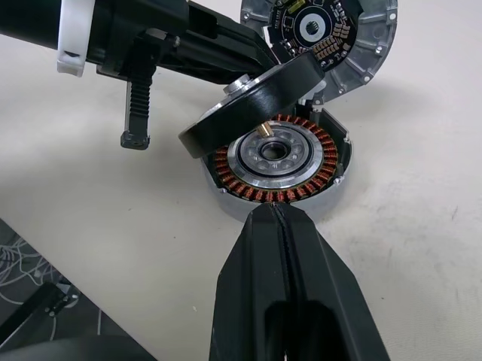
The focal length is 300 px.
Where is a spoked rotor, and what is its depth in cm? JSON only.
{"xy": [252, 101], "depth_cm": 13.2}
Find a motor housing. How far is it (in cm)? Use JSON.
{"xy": [278, 161], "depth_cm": 18.6}
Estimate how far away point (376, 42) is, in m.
0.168
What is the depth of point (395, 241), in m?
0.169
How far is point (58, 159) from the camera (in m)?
0.243
